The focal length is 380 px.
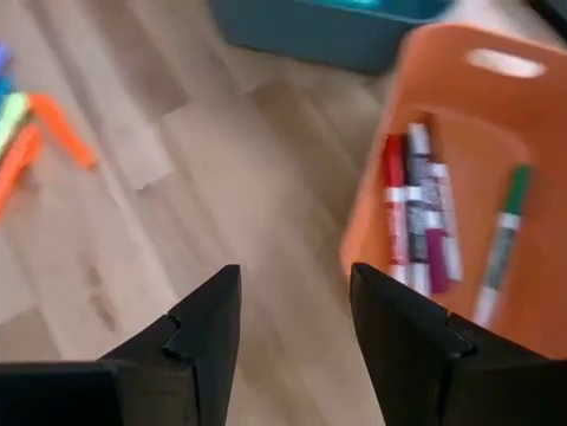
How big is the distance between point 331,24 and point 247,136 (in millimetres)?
107

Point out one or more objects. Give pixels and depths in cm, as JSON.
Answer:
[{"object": "red-orange bin", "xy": [493, 178], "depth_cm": 31.6}]

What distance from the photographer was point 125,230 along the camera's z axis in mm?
293

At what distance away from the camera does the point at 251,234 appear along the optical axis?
0.30 metres

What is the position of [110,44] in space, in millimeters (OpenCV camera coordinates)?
(-160, -156, 344)

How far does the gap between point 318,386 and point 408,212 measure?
0.14 meters

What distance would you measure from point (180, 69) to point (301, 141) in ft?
0.42

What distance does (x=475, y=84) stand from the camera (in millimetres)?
299

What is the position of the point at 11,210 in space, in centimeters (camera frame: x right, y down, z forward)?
(-21.9, -0.2, 29.4)

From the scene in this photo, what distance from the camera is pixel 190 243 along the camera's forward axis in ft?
0.96

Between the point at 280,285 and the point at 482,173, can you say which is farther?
the point at 482,173

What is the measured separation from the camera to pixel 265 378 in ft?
0.88

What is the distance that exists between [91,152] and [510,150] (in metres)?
0.35

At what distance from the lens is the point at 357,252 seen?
0.957 ft

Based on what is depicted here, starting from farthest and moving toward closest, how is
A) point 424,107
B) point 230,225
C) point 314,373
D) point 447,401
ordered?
1. point 424,107
2. point 230,225
3. point 314,373
4. point 447,401

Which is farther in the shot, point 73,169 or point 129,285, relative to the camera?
point 73,169

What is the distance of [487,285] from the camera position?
0.924 ft

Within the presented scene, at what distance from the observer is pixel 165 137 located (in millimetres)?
318
